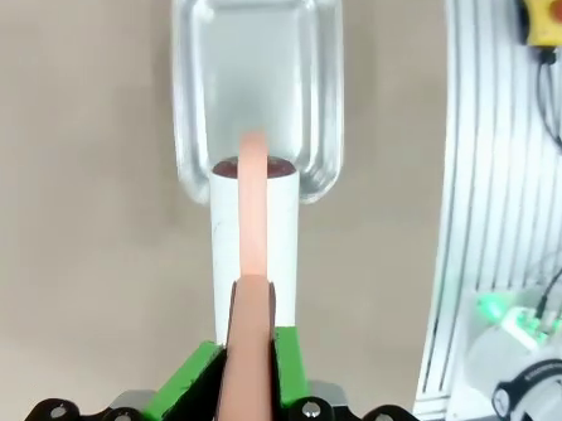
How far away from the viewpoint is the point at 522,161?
23.05 inches

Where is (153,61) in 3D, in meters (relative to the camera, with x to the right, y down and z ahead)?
(-0.110, -0.132, 0.377)

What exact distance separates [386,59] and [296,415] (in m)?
0.36

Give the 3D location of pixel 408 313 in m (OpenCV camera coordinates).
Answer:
(0.136, 0.107, 0.463)

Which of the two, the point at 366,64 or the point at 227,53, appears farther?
the point at 366,64

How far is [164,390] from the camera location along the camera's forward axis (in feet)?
0.37

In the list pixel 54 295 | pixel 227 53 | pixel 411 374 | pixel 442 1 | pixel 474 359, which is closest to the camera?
pixel 227 53

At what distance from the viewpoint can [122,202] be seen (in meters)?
0.41

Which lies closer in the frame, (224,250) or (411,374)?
(224,250)

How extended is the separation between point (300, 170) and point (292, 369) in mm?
259

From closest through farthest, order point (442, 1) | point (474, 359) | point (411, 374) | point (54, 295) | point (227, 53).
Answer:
point (227, 53) → point (442, 1) → point (54, 295) → point (411, 374) → point (474, 359)

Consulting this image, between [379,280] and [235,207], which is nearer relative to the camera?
[235,207]

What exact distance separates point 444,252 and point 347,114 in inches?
11.84

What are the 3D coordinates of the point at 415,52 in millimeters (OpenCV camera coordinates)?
(125, -146, 395)

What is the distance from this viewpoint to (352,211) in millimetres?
429

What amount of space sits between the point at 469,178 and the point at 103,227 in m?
0.46

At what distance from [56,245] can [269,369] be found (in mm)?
353

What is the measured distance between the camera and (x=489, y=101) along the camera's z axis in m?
0.56

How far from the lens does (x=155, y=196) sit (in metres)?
0.41

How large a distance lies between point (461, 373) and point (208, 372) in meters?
0.65

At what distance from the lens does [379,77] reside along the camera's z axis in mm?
399

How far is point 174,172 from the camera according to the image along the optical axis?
404 mm

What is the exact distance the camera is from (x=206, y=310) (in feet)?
1.44
